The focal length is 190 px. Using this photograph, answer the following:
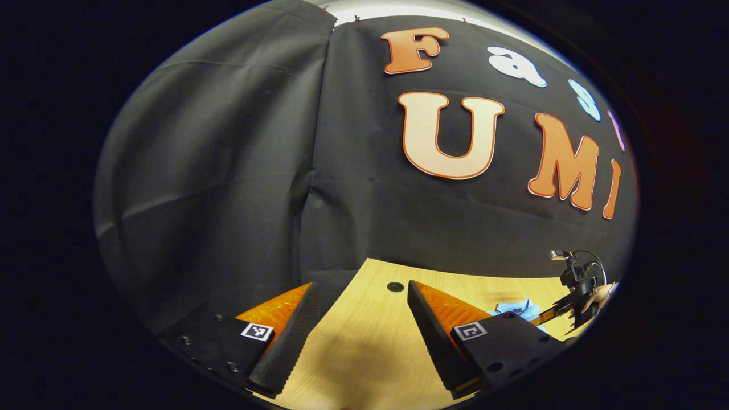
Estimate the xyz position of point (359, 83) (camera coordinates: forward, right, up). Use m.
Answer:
(0.522, -0.020, 0.526)

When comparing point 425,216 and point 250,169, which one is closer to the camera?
point 250,169

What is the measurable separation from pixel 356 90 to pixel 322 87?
0.124m

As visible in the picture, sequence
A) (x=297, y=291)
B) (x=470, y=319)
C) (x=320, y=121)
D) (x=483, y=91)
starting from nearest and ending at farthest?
(x=470, y=319), (x=297, y=291), (x=483, y=91), (x=320, y=121)

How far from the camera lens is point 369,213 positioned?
657 mm

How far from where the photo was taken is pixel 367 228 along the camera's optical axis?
671 mm

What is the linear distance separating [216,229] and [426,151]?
702 millimetres

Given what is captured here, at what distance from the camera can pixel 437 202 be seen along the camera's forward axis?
559 millimetres

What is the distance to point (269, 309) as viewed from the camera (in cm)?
9.4

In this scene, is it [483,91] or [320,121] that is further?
[320,121]

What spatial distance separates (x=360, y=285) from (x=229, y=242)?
44.3cm

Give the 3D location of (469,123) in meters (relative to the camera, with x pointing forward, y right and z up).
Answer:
(0.436, 0.320, 0.300)

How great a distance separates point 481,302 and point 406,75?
91.2 centimetres

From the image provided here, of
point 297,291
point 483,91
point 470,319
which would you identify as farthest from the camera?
point 483,91

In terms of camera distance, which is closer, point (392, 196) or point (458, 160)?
point (458, 160)

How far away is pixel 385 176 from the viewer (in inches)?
23.95

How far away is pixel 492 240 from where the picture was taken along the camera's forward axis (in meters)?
0.517

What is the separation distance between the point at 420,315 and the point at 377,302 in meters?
0.421

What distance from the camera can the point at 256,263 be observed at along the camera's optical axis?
51.4 centimetres

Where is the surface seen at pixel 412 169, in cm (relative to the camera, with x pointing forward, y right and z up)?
(56.7, 15.5, 14.7)

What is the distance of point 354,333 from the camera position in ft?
1.138

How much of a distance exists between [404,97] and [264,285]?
2.963 feet

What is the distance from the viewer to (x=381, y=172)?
610 millimetres
